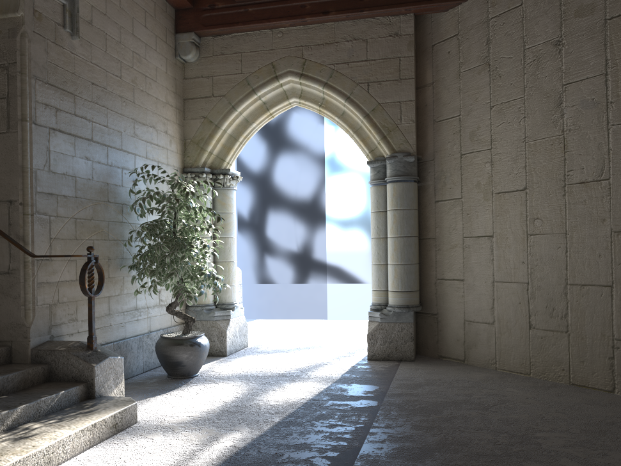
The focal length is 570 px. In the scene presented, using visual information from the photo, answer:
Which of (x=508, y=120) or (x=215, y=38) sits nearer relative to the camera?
(x=508, y=120)

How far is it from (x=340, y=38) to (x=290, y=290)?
699 centimetres

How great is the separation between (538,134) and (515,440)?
7.45ft

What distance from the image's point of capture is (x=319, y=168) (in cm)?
693

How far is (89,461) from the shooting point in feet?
8.16

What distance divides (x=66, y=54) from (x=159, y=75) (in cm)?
125

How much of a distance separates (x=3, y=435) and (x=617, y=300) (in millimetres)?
3495

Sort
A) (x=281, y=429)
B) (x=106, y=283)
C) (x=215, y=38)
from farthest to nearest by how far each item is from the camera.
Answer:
(x=215, y=38), (x=106, y=283), (x=281, y=429)

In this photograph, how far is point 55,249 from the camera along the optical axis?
139 inches

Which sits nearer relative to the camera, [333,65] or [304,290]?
[333,65]

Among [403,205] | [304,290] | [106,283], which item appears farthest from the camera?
[304,290]

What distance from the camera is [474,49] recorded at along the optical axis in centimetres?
456

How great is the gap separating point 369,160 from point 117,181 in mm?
2180

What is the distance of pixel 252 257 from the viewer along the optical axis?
23.3 feet

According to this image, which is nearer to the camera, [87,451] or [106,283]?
[87,451]

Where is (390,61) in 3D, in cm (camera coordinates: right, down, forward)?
(68, -146, 490)

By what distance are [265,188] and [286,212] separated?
41 centimetres

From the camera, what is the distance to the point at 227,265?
5.36 m

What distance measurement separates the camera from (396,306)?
188 inches

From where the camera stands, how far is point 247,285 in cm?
1157

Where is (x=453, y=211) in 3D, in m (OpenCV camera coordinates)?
(1.19, -0.18, 4.73)

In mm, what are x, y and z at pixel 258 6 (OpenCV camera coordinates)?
(-452, -1974, 5050)

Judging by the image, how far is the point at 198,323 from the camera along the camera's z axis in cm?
519
